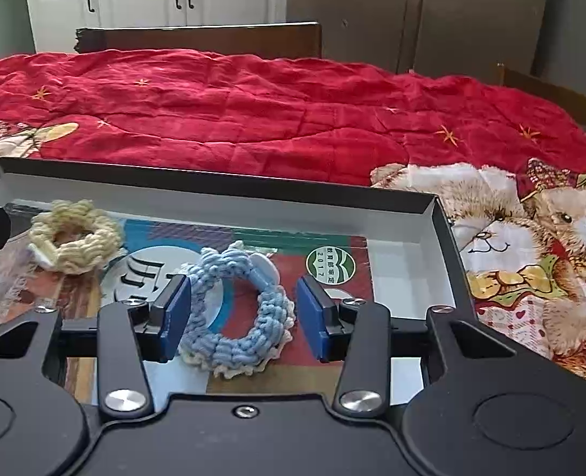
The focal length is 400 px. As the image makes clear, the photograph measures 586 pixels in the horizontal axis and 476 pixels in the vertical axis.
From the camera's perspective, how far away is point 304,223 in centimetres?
25.3

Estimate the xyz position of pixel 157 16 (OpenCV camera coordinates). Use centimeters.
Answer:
(-58.4, -96.5, 149.7)

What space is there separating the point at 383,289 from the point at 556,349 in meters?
0.122

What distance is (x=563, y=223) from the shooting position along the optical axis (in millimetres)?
286

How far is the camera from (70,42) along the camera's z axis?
158.8cm

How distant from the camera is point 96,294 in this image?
208 mm

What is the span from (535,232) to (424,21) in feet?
3.649

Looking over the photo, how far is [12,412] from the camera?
4.6 centimetres

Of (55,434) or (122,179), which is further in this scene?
(122,179)

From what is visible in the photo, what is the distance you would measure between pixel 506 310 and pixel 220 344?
0.567 ft

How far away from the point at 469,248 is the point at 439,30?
1.157 meters

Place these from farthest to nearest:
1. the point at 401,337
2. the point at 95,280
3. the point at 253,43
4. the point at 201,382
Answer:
the point at 253,43 → the point at 95,280 → the point at 201,382 → the point at 401,337

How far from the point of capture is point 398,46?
46.70 inches

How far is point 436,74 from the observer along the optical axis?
1.228 metres

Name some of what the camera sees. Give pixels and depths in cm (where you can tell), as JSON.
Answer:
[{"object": "blue knitted ring", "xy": [237, 314]}, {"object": "yellow knitted ring", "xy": [75, 243]}, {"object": "shallow black box", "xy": [226, 177], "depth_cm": 24.5}]

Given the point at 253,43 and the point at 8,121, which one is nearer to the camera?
the point at 8,121

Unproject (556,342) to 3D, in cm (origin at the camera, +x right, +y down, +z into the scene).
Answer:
(16.5, 7.0, 20.6)

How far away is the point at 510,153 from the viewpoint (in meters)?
0.359
